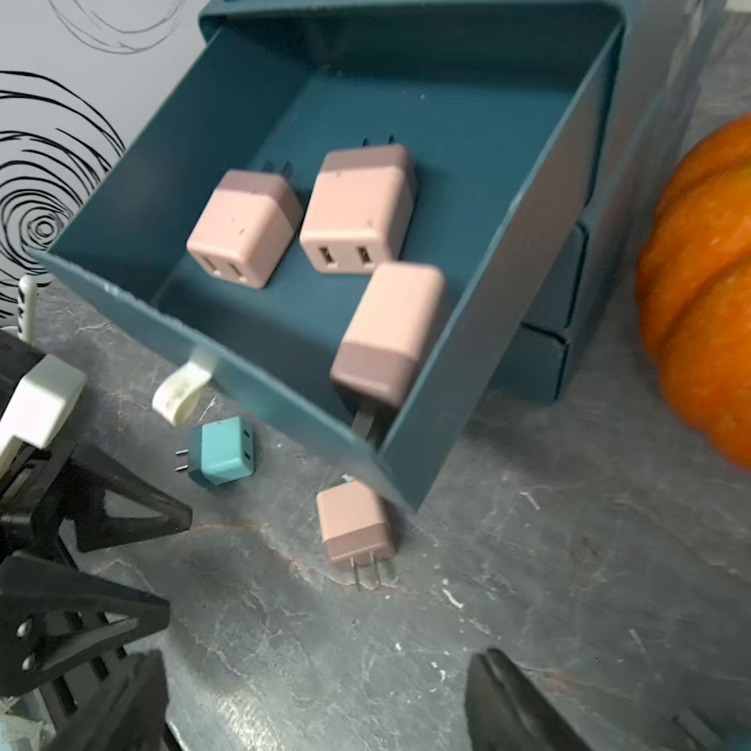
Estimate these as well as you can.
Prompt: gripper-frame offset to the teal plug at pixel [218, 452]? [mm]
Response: 75 mm left, then 101 mm down, then 238 mm forward

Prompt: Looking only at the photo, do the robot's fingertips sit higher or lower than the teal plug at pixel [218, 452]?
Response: lower

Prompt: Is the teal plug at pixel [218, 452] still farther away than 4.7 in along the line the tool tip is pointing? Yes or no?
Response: yes

